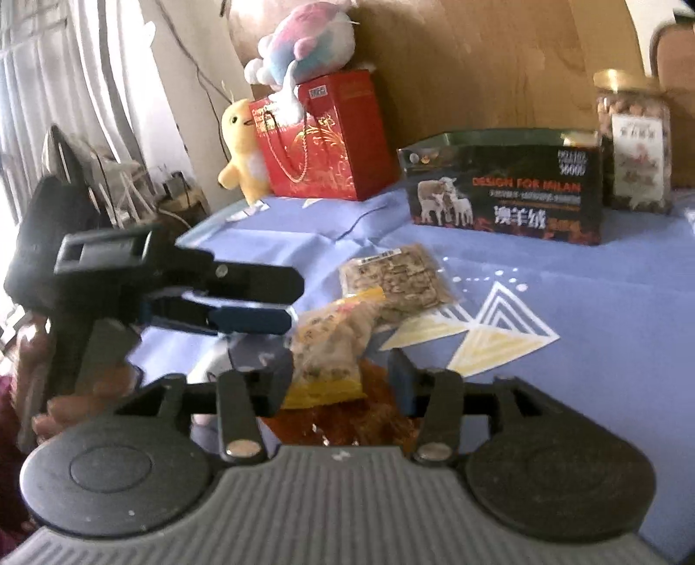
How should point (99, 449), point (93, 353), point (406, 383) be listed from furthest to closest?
point (93, 353), point (406, 383), point (99, 449)

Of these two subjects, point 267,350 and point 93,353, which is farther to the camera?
point 267,350

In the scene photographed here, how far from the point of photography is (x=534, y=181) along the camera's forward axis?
22.5cm

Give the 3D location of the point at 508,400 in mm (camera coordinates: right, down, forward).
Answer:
(44, 32, 72)

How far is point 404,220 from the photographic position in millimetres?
356

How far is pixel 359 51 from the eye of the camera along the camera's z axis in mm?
449

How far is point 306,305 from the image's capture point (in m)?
0.261

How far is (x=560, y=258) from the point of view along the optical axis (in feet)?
0.694

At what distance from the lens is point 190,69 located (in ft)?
2.131

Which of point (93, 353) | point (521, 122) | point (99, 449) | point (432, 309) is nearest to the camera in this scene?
point (99, 449)

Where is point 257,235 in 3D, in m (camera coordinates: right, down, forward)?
(-0.118, -0.062, 0.451)

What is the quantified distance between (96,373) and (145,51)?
2.875 feet

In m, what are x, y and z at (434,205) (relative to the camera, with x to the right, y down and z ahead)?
(0.096, -0.074, 0.313)

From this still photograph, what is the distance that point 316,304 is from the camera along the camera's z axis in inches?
10.11

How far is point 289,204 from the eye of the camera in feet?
1.706

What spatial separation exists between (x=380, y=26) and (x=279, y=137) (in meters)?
0.257

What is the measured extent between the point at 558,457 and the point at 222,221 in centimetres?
61.0

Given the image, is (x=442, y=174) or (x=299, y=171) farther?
(x=299, y=171)

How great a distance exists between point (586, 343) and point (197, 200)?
831 mm

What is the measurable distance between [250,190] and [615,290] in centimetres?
61.7

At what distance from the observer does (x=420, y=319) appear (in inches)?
8.16

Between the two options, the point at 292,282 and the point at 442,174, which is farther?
the point at 442,174

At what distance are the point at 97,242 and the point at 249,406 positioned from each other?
0.111 m
